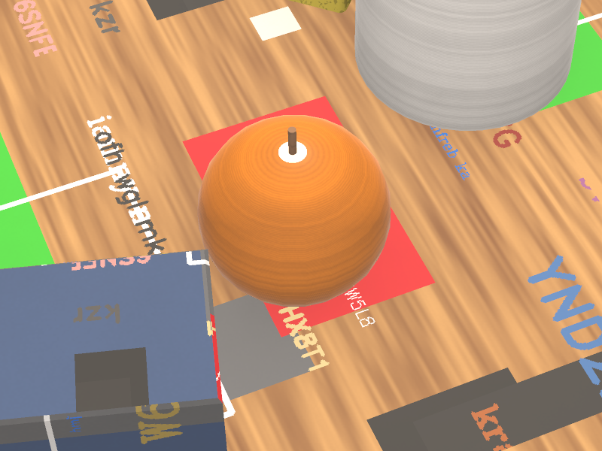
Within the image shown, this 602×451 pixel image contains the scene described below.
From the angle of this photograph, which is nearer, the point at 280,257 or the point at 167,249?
the point at 280,257

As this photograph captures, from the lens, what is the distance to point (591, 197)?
56.4 cm

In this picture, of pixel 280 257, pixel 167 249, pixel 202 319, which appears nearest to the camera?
pixel 202 319

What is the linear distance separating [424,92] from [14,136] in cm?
14.5

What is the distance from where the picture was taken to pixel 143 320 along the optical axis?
1.070 feet

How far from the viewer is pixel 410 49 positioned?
0.561m

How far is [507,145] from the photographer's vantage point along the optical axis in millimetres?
579

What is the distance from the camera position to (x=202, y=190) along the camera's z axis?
516 mm

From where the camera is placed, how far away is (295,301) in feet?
1.690

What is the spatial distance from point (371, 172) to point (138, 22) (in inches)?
5.85

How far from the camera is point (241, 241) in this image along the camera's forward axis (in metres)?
0.502

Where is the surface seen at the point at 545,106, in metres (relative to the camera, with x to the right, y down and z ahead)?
(0.087, -0.042, 0.590)

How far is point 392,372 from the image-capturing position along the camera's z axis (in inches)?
20.50

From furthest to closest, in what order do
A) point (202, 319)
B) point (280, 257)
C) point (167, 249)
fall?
point (167, 249) > point (280, 257) > point (202, 319)

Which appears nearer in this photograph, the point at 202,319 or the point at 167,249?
the point at 202,319

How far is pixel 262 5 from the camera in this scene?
2.048 ft

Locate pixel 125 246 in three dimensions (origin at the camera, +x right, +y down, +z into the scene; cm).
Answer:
(-5.9, 0.7, 55.4)

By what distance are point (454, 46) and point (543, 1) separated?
3.3 centimetres

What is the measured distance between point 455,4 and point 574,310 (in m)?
0.106

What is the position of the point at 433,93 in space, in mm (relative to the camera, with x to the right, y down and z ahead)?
(46, -46, 572)

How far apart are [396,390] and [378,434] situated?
0.056 ft

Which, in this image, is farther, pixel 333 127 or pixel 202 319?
pixel 333 127

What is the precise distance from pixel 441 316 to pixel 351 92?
0.337ft
